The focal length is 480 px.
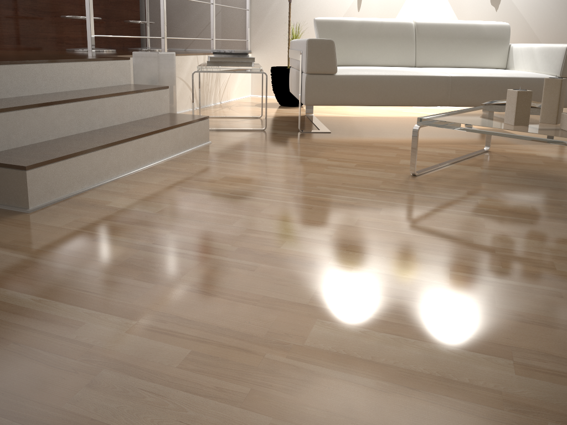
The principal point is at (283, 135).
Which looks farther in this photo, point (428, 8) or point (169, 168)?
point (428, 8)

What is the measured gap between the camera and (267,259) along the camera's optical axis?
4.10 ft

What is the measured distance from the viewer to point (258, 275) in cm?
116

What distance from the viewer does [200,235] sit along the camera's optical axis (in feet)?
4.57

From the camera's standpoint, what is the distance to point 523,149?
2677 mm

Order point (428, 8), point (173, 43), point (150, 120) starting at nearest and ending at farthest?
1. point (150, 120)
2. point (428, 8)
3. point (173, 43)

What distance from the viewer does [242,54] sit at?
10.1 ft

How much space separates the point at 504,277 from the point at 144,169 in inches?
58.2

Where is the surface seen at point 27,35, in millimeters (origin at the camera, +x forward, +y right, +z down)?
(3901, -2061, -799)

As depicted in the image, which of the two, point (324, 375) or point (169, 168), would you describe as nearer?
point (324, 375)

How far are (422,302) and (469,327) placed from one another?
114 mm

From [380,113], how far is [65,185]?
110 inches

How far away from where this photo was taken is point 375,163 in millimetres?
2282

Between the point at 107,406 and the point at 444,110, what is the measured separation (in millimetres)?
3883

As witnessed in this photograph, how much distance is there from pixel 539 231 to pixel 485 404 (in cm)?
87

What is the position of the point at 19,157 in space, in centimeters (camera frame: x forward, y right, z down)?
(164, -89, 8)

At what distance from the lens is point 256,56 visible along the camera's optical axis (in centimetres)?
494

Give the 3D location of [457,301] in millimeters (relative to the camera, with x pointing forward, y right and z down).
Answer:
(1062, 381, 365)

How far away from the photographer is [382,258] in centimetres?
127

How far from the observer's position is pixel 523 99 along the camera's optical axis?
6.13 ft

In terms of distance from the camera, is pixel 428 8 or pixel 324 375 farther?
pixel 428 8

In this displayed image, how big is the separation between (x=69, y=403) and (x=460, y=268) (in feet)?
2.99

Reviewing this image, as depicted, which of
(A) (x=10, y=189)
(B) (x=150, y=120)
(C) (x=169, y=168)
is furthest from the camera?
(B) (x=150, y=120)
